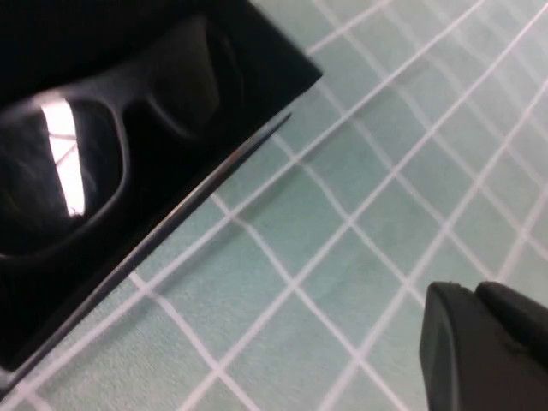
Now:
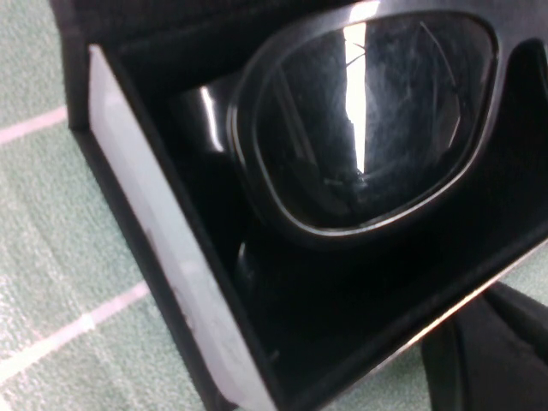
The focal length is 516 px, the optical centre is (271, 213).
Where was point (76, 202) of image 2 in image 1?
out of view
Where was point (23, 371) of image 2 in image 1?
out of view
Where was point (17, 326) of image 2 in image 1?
out of view
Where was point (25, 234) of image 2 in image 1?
out of view
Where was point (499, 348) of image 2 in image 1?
on the gripper
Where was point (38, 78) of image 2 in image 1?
out of view
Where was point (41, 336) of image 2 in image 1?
out of view
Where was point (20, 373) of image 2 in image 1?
out of view
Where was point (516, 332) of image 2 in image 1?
on the gripper
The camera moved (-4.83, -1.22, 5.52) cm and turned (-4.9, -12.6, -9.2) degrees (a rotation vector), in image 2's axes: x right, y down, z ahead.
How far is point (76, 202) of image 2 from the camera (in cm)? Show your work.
In image 1: out of view, so can't triangulate
Estimated depth ≈ 10.6 cm
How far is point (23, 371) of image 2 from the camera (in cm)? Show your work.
In image 1: out of view, so can't triangulate
Estimated depth ≈ 9.5 cm
